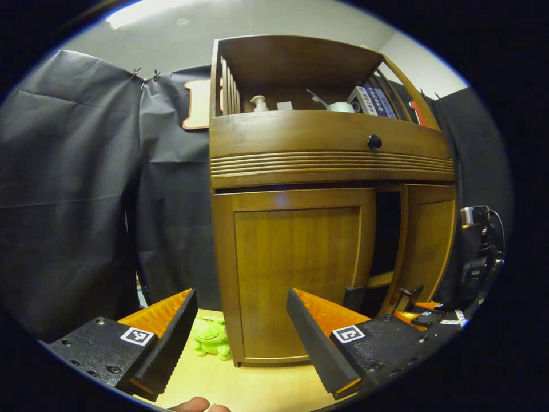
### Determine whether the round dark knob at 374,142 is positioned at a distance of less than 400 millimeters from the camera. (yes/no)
yes

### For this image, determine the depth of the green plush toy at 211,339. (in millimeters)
Depth: 371 millimeters.

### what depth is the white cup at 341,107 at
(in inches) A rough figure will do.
Its depth is about 16 inches.

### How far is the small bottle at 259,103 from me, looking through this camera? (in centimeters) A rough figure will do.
49 centimeters or so.

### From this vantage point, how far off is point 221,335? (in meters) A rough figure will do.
0.38 meters from the camera.

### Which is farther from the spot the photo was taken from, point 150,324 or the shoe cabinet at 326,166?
The shoe cabinet at 326,166 is further.

